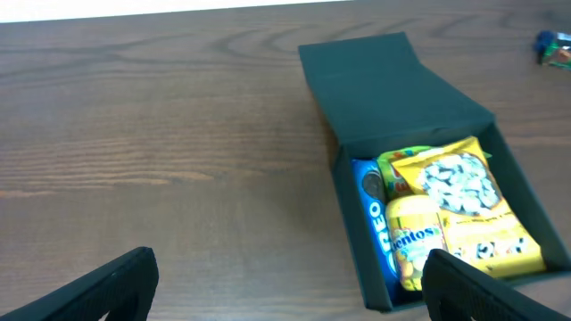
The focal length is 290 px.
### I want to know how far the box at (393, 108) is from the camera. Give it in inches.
Around 15.4 in.

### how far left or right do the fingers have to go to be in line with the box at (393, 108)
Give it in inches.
5.7 in to the right.

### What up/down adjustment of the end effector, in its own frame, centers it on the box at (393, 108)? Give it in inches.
1.4 in down.

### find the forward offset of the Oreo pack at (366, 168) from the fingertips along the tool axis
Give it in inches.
Around 9.9 in.

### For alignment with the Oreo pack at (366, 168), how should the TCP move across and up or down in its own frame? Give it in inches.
3.9 in to the right, then 3.8 in down.

